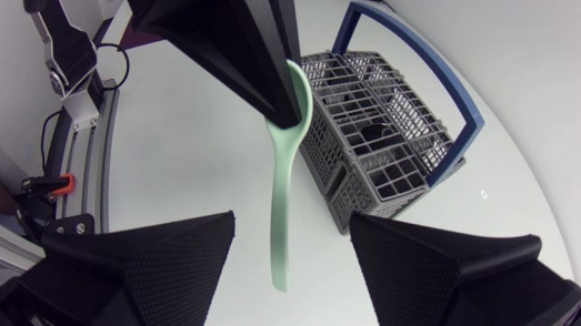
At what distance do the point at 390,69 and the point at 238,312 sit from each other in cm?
37.9

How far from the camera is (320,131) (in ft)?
0.964

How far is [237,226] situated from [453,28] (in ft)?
2.600

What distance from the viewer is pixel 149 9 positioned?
0.073m

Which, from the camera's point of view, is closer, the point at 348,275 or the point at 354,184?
the point at 354,184

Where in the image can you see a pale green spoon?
(279,187)

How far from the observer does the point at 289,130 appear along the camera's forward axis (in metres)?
0.111

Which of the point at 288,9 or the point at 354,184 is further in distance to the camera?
the point at 354,184

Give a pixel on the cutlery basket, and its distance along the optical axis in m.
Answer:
(382,132), 0.257 m

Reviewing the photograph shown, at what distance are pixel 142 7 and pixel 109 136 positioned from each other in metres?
0.358

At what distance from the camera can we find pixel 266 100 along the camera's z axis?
0.106 m

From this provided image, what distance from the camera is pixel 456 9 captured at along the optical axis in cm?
53.1

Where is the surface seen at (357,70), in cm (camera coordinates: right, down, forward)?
(9.5, -13.1, 33.3)

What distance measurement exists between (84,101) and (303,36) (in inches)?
19.71

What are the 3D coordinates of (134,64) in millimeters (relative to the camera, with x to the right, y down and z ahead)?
(-346, -213, 452)

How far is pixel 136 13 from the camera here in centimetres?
7.8

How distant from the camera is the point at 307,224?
0.321m

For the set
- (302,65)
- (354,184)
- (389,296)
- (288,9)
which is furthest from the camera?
(302,65)

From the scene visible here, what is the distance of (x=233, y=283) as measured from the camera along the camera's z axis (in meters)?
0.270
